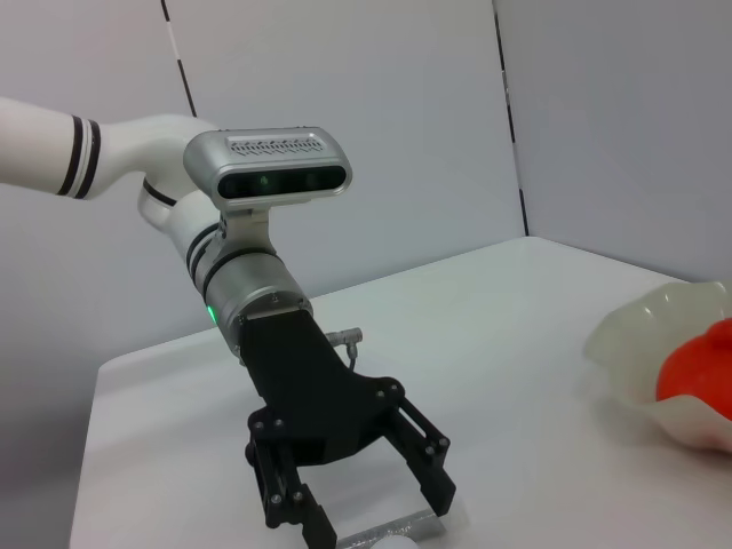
Q1. how about point x=551, y=106, is it farther than 40 cm from the camera
Return a boolean.
A1. true

Q2. Which is closer: point x=508, y=31, the orange @ x=698, y=366?
A2. Pretty sure it's the orange @ x=698, y=366.

Q3. Could you work out the distance between point x=508, y=31 and the orange @ x=698, y=366 (centimeters)? Round it.
A3. Roughly 59 cm in a straight line.

